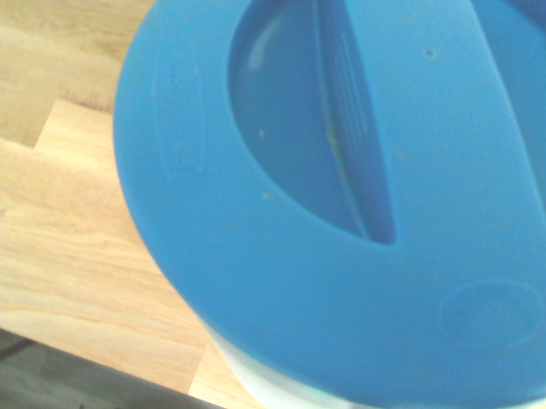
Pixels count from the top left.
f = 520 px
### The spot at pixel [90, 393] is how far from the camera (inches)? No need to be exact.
47

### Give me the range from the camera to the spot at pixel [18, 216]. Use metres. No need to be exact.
0.44

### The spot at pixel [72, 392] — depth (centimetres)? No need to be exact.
119

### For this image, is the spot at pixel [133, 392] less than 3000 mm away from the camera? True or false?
True.

